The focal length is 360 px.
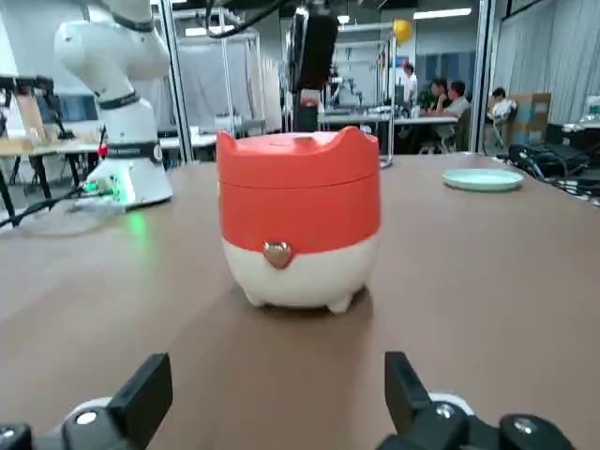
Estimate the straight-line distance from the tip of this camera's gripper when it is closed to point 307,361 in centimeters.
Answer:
17.8

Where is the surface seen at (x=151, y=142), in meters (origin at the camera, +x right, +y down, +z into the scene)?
(-0.346, -0.193, 0.834)

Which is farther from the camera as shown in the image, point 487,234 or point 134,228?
point 134,228

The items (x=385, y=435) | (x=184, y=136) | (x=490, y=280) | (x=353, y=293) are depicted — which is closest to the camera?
(x=385, y=435)

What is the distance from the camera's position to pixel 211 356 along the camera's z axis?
0.332 metres

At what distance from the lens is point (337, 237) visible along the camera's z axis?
337mm

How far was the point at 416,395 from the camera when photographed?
0.351 feet

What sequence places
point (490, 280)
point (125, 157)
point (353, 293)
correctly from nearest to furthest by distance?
point (353, 293)
point (490, 280)
point (125, 157)

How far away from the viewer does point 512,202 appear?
0.758m

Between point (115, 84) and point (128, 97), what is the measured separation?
0.037 m

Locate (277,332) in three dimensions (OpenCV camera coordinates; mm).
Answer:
(-24, 106, 364)

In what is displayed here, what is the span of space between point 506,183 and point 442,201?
18.8cm

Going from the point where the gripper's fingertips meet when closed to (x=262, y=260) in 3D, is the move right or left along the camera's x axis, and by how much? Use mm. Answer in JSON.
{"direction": "left", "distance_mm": 29}

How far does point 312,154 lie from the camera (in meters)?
0.307

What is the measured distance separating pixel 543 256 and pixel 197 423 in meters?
0.488

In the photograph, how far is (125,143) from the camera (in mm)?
798

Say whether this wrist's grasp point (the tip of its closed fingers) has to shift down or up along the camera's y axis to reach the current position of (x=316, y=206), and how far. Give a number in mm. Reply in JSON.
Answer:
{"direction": "up", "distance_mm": 72}

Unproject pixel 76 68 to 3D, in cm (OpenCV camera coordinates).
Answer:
(-44.0, -30.9, 70.5)

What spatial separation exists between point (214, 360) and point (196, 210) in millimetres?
528

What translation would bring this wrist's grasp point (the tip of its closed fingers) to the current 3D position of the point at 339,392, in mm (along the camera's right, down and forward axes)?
(39, 76, 129)

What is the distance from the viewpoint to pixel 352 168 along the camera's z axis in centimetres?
32.3

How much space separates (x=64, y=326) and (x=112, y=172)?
0.510 metres

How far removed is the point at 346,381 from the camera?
295 millimetres

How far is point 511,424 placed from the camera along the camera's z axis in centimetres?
9.0

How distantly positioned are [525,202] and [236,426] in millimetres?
740

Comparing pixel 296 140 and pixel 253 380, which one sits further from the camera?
pixel 296 140

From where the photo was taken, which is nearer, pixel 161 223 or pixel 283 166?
pixel 283 166
